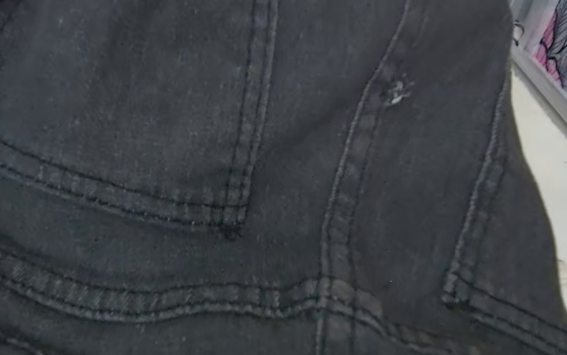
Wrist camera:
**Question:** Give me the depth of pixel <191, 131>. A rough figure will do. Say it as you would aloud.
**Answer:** one hundred forty-nine millimetres

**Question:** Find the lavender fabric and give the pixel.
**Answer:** not in frame

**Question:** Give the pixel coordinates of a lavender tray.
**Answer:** lavender tray not visible

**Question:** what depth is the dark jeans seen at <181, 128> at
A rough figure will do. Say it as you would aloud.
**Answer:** one hundred forty-nine millimetres

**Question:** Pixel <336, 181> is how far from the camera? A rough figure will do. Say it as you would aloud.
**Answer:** one hundred fifty-three millimetres

